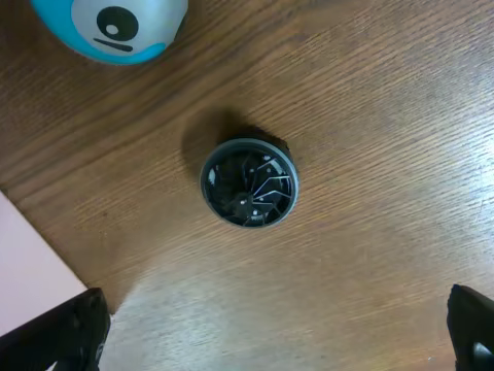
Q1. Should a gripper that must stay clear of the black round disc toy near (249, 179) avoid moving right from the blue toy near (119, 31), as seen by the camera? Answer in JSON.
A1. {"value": "yes"}

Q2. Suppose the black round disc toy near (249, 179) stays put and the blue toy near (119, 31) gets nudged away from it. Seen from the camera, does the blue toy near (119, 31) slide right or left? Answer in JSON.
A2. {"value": "left"}

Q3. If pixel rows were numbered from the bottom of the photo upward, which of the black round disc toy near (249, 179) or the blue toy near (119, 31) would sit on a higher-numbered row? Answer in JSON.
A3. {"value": "the blue toy"}

